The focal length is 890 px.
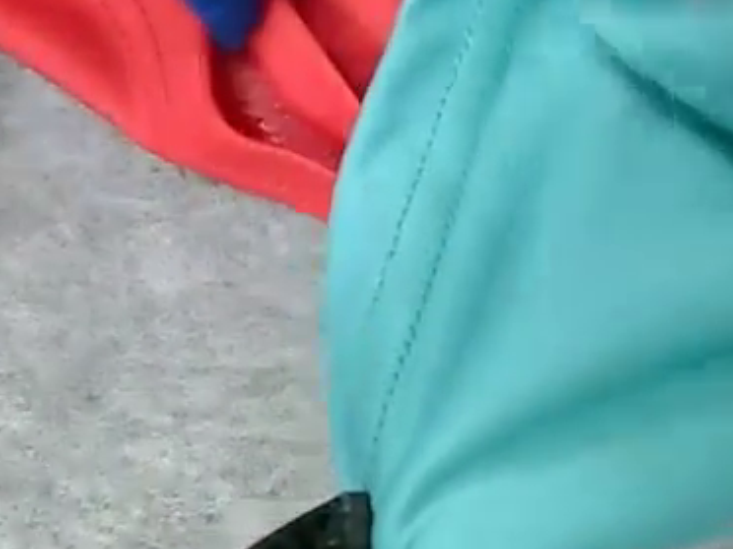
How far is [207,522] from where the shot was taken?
18.3cm

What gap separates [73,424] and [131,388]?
0.015m

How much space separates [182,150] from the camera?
152 mm

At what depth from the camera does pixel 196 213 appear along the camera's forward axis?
161 mm

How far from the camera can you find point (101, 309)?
17.0cm

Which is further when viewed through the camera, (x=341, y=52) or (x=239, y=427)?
(x=239, y=427)

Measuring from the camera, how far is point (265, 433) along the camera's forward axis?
6.86 inches

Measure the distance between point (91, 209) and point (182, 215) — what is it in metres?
0.016

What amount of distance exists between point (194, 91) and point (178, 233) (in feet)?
0.090

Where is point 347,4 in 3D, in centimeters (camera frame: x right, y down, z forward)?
(-0.3, -4.2, 14.3)

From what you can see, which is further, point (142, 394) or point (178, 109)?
point (142, 394)

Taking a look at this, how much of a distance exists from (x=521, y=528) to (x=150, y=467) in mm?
94

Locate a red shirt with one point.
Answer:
(119, 44)

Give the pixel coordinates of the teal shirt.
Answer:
(668, 300)

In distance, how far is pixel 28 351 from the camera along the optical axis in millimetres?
174

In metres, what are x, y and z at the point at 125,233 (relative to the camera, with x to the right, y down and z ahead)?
(-0.043, -0.007, 0.163)

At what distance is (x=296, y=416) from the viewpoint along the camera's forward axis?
0.566 feet

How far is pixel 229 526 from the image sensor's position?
0.182 m
